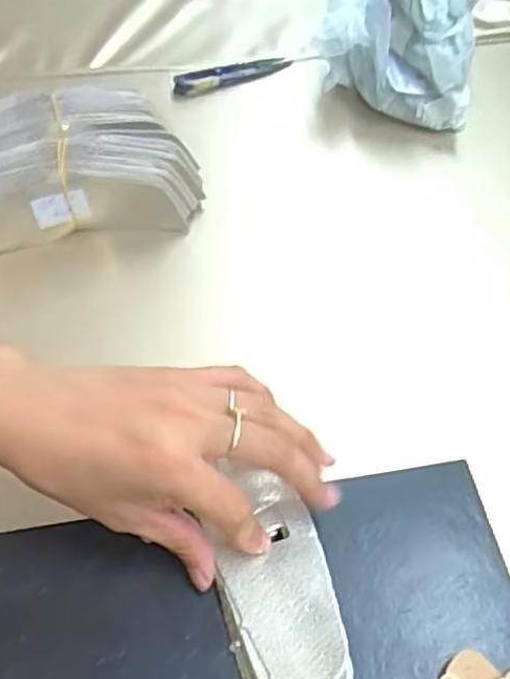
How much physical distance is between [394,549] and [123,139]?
1.020 ft

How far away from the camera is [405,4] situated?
1.700ft

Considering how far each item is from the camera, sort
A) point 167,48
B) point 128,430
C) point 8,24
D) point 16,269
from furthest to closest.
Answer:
point 8,24
point 167,48
point 16,269
point 128,430

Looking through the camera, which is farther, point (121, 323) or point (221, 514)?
point (121, 323)

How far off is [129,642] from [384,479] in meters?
0.15

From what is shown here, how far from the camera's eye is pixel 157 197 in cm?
46.7

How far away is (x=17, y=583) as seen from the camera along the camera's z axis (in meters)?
0.33

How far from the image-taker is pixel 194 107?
560mm

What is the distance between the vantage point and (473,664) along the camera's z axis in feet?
0.99

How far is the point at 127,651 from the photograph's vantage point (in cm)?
30.4

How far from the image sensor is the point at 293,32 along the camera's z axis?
61.9 centimetres

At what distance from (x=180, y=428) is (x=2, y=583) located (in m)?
0.13

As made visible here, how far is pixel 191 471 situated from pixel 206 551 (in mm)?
57

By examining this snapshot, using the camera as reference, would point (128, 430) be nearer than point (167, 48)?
Yes

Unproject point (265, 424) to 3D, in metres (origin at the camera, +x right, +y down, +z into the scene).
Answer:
(0.004, 0.038, 0.305)

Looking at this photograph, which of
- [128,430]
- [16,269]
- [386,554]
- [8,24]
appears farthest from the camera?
[8,24]

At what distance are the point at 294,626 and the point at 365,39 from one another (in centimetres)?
42.1

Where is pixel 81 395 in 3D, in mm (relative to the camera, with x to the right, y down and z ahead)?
(-75, 24, 296)

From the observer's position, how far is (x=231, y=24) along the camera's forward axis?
63.7cm

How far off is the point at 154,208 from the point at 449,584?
29.8cm

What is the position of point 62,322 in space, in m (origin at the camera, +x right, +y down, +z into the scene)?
(-0.134, -0.011, 0.480)

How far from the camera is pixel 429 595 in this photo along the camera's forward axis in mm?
325

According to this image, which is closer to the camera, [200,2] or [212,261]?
[212,261]
